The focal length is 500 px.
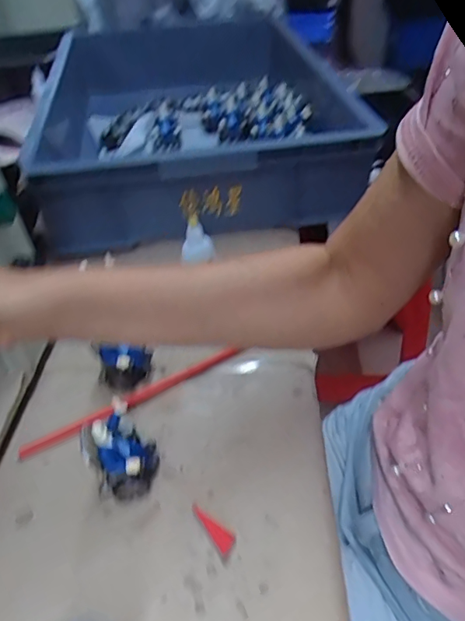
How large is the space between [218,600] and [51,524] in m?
0.136

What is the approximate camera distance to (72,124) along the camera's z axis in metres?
0.819

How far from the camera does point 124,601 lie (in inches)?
12.70

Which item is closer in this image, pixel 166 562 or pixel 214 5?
pixel 166 562

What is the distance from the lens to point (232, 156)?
1.819 feet

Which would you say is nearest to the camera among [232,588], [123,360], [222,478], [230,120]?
[232,588]

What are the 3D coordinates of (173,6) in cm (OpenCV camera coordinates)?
(-13.6, -70.3, 114.9)

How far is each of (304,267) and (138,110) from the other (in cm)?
60.9

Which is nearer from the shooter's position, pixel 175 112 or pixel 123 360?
pixel 123 360

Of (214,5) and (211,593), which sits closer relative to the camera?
(211,593)

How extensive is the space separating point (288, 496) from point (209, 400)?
0.351 feet

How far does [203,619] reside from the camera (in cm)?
31.4

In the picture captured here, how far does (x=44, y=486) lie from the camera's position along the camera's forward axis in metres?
0.387

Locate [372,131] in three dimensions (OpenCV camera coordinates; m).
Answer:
(0.160, -0.206, 0.570)

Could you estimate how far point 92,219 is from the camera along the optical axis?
1.909 ft

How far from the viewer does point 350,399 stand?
1.952ft

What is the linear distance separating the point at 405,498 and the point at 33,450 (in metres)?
0.300

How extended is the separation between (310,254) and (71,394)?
0.837 ft

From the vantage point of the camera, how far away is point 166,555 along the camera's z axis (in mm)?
345

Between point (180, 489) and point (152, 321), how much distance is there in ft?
0.477

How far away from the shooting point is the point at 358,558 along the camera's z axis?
1.500 ft

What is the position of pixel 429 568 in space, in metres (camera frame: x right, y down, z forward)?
(0.145, 0.189, 0.365)

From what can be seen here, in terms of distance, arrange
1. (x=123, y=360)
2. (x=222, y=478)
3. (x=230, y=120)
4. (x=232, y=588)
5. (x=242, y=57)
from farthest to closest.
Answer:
(x=242, y=57), (x=230, y=120), (x=123, y=360), (x=222, y=478), (x=232, y=588)
